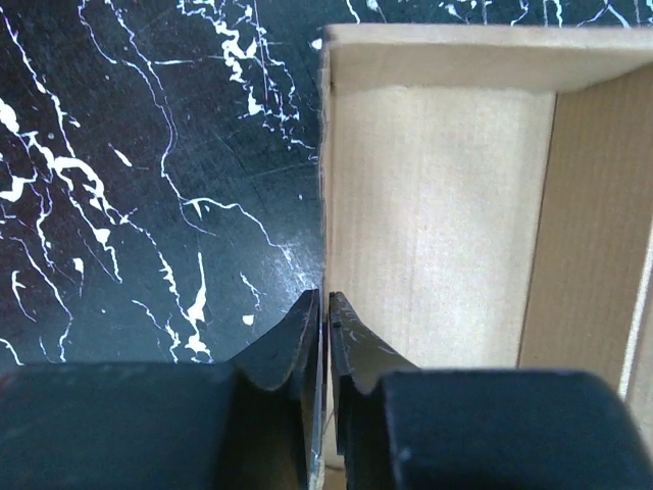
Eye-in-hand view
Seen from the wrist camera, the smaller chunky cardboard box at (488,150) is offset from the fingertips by 2.6 inches right.
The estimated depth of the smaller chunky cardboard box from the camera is 6.3 inches.
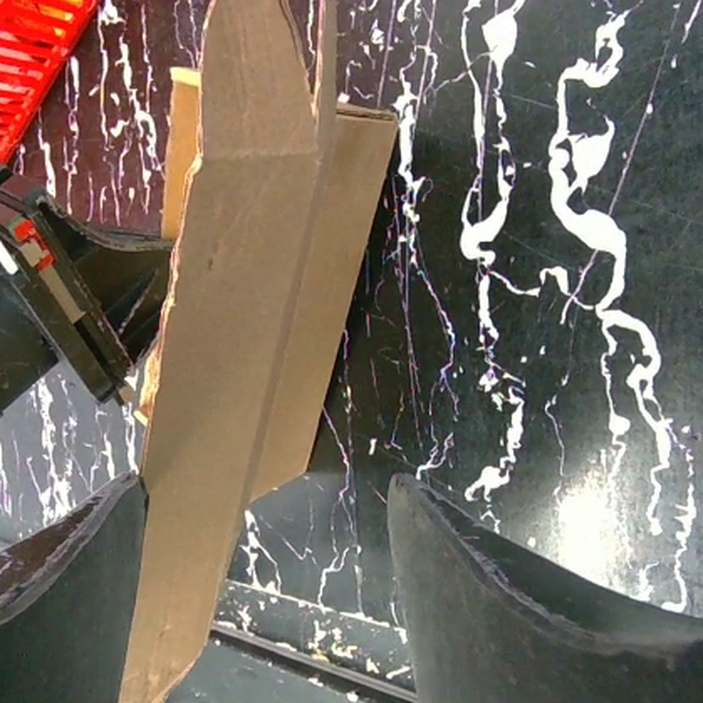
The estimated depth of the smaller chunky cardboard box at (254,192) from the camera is 5.6 inches.
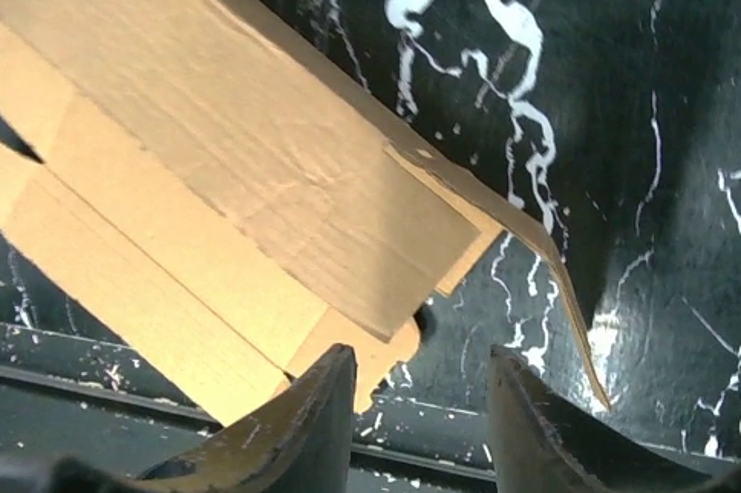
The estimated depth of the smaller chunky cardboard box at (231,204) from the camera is 7.0 inches.
